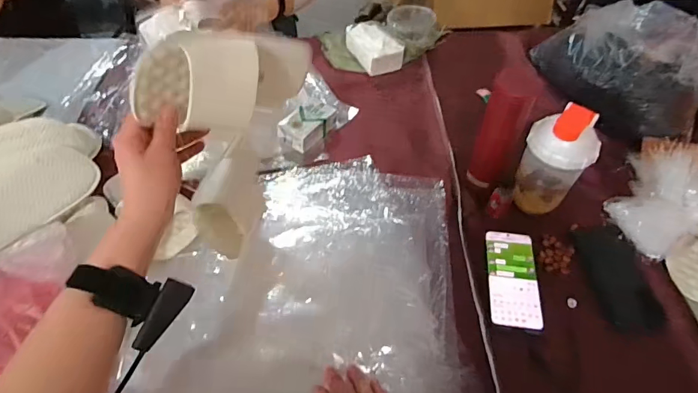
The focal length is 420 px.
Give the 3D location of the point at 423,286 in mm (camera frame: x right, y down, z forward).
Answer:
(108, 131, 605)

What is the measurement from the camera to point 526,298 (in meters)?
0.620

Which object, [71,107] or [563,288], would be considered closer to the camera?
[563,288]

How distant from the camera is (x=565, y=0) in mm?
2413

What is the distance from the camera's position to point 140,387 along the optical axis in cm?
50.7

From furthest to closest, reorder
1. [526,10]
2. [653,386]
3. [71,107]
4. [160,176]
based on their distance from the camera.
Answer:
[526,10], [71,107], [653,386], [160,176]

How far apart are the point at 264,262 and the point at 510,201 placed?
1.383 ft

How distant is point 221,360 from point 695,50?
106.0 cm

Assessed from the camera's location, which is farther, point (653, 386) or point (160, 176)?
point (653, 386)

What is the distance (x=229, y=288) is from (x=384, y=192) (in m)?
0.310

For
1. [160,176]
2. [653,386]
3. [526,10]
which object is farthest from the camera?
[526,10]

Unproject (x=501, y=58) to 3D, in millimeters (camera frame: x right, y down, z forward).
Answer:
(373, -337, 1022)

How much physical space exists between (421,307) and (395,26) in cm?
72.1

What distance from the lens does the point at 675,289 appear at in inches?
25.21

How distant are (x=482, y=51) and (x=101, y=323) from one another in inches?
39.25

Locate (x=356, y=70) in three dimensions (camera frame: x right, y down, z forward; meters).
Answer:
(0.018, -0.306, 1.015)

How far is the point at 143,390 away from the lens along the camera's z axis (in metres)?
0.508

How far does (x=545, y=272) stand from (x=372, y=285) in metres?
0.284

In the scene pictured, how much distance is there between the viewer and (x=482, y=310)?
60.9cm

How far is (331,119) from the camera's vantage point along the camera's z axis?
84.8 centimetres

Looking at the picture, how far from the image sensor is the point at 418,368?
1.788ft

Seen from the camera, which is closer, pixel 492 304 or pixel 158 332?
pixel 158 332

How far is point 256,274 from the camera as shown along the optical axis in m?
0.598
